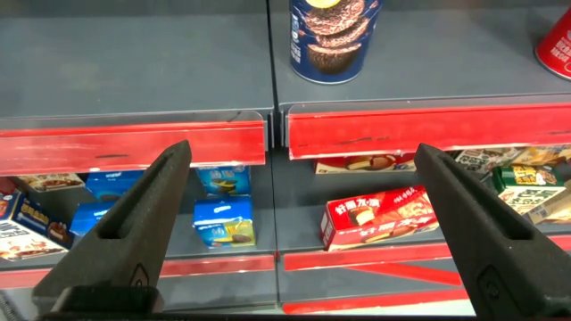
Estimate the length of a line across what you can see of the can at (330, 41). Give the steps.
Actual span ≈ 5.9 cm
Edge pixels: (291, 41), (368, 41)
Span in pixels = 368 − 291 = 77 px
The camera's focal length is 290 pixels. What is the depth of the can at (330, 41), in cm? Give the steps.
Distance from the camera = focal length × actual span ÷ span in pixels = 290 × 5.9 ÷ 77 = 22.2 cm
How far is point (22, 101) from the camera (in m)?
0.240
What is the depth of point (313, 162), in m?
0.636
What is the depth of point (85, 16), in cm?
30.3
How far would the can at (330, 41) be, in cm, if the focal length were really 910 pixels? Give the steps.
Distance from the camera = focal length × actual span ÷ span in pixels = 910 × 5.9 ÷ 77 = 69.7 cm
